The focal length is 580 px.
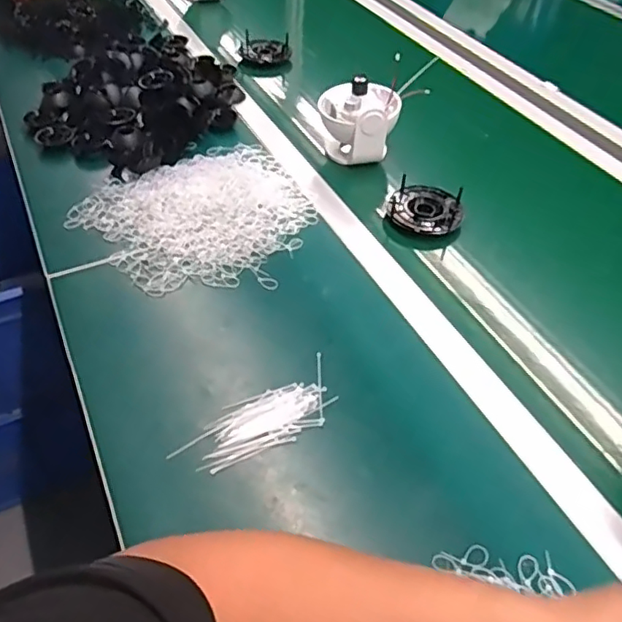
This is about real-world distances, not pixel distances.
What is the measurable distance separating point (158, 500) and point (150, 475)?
2.6 centimetres

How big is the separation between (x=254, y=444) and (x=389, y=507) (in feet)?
0.432

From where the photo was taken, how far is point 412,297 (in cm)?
66.7

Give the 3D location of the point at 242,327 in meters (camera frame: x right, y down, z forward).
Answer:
(-0.076, 0.018, 0.640)

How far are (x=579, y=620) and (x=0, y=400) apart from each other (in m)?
0.994

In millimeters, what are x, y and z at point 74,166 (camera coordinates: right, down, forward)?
(-336, -205, 828)

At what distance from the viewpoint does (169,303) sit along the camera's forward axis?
656mm

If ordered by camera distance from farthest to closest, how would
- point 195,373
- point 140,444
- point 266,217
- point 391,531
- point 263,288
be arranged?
point 266,217 > point 263,288 > point 195,373 > point 140,444 > point 391,531

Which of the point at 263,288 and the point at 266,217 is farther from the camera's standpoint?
the point at 266,217

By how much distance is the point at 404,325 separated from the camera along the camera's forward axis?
0.631 meters

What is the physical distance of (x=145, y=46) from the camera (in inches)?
40.23

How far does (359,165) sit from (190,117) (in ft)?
0.882

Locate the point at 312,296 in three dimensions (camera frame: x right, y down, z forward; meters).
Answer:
(0.001, -0.016, 0.665)

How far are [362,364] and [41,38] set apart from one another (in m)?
0.893

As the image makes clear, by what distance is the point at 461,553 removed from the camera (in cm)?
46.8

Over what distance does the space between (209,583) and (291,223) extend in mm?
496

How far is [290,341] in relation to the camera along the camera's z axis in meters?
0.629

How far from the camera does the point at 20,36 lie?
3.465 feet

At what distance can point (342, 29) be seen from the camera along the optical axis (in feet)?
5.443

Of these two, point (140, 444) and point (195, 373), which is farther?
point (195, 373)

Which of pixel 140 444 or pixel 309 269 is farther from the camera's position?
pixel 309 269

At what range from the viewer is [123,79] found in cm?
90.7

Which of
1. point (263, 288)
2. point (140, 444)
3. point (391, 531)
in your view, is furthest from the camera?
point (263, 288)
